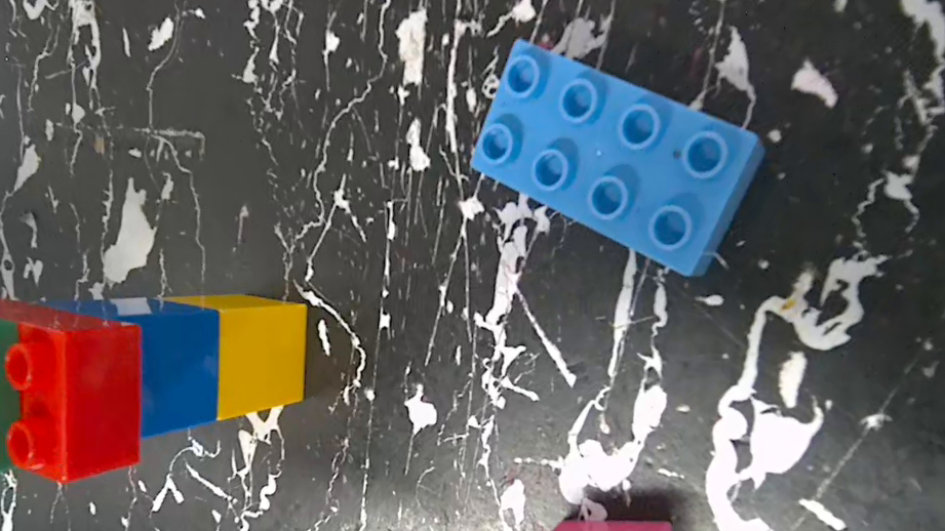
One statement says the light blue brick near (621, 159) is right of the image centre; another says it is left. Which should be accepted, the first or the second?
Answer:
the first
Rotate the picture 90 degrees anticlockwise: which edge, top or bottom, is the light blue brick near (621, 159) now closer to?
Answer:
top
